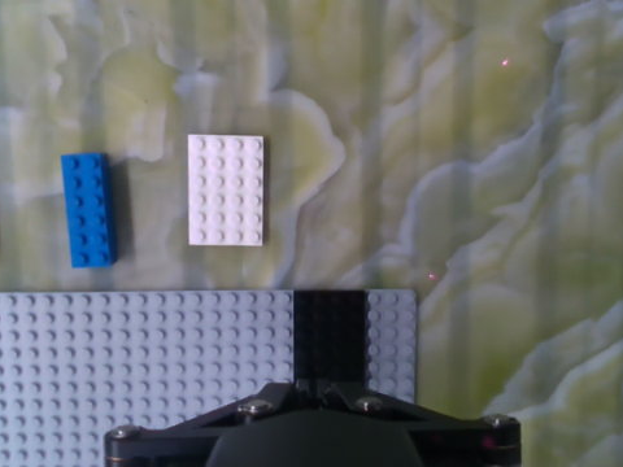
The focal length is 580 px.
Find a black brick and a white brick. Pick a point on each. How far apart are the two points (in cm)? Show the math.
Black brick: at (330, 334), depth ≈ 26.3 cm
White brick: at (225, 191), depth ≈ 25.4 cm
Difference across the image ≈ 7.8 cm
Depth difference = 26.3 − 25.4 = 0.9 cm
Distance = √(difference across the image² + depth difference²) = √(7.8² + 0.9²) = 7.9 cm
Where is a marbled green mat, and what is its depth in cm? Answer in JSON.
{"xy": [528, 155], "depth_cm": 26.0}
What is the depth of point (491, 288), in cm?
26.7
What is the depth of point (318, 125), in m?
0.255
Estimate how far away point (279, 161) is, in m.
0.256
